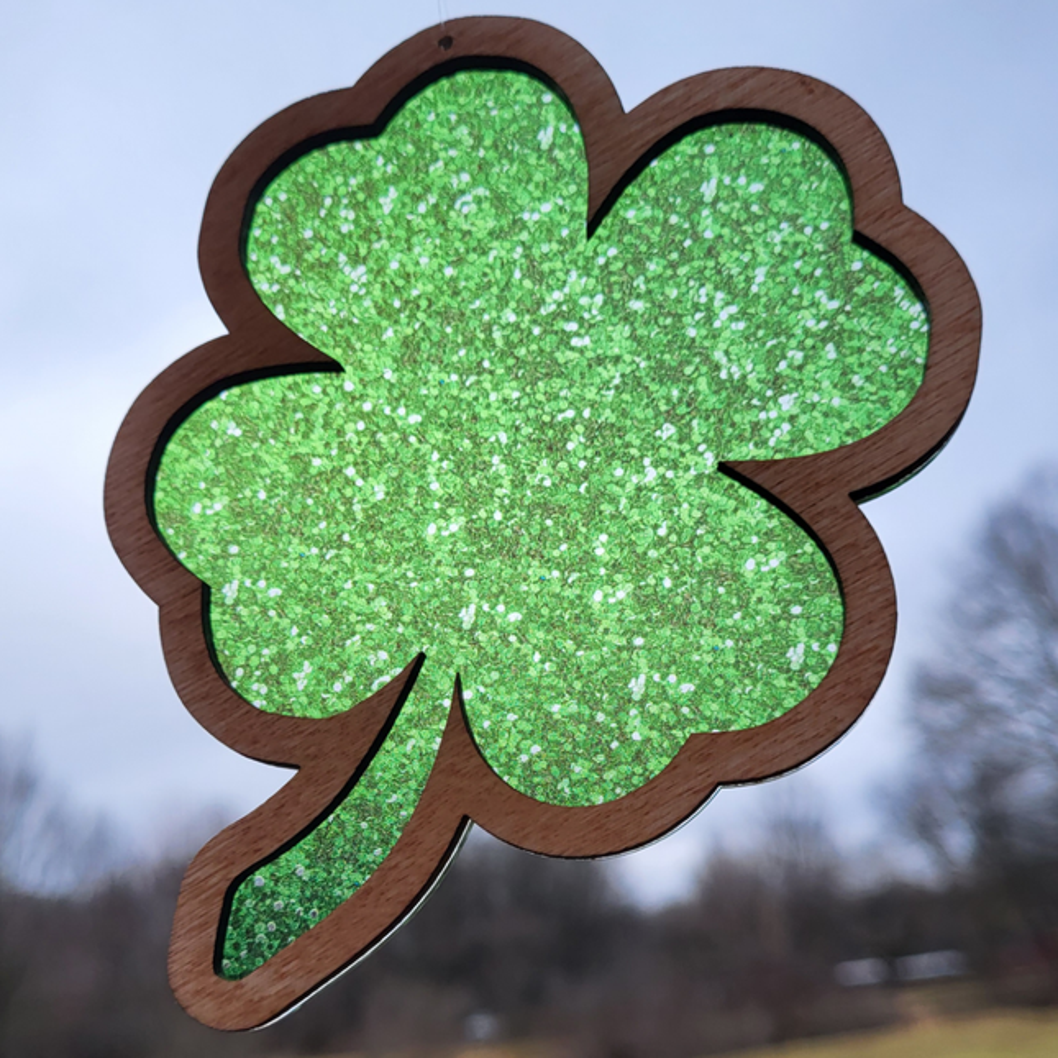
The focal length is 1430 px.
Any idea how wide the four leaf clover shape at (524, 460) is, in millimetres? 85 mm
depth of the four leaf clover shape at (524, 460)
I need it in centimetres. 16.0 cm
